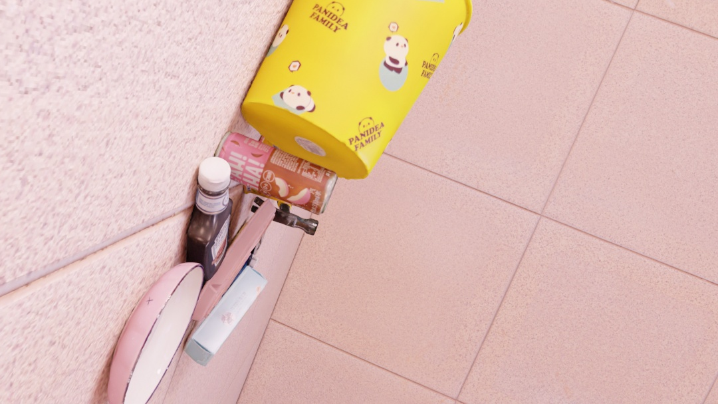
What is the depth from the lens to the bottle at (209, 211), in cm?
75.3
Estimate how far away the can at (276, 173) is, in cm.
75.2
